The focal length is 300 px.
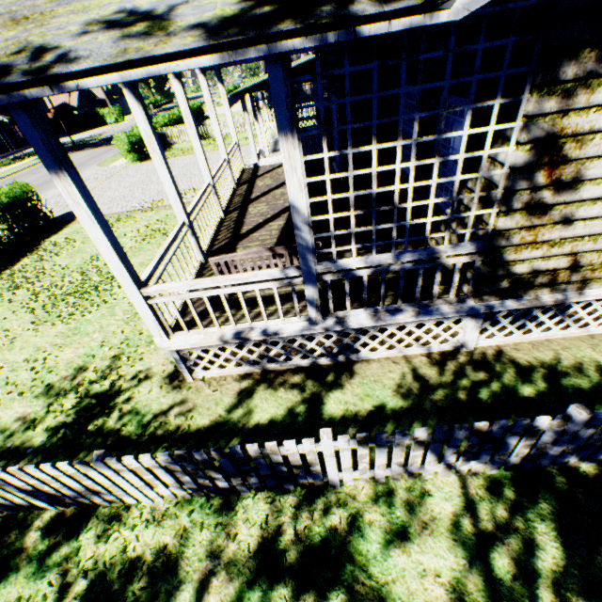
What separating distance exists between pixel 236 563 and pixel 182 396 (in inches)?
106

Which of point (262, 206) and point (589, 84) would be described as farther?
point (262, 206)

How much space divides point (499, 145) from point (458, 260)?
1405 mm

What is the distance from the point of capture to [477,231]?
4.21m

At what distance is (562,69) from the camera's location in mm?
2779

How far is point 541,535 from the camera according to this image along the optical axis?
10.6 feet

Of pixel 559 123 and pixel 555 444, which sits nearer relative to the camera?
pixel 559 123

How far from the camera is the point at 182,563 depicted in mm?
3498

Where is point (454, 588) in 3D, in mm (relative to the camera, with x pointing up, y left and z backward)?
(-2892, -1548, -3029)

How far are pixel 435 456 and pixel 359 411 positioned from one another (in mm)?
1397

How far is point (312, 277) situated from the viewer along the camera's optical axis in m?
4.18

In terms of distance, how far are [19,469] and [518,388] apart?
6552 mm

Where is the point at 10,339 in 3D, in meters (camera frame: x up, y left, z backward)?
(-0.94, 7.15, -7.41)

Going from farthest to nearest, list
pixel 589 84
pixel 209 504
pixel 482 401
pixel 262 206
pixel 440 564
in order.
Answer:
pixel 262 206 > pixel 482 401 > pixel 209 504 > pixel 440 564 > pixel 589 84

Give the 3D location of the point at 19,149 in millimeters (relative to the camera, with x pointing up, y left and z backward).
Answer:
(20881, 38724, -41375)

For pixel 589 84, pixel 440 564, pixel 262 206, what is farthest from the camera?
pixel 262 206

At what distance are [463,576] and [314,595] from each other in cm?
154

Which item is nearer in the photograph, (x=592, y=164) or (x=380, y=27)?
(x=380, y=27)

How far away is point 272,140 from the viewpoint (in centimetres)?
2102

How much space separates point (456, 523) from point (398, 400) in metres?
1.62

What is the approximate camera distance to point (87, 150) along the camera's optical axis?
3119 cm

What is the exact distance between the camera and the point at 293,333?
4.69m

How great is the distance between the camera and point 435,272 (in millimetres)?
5414
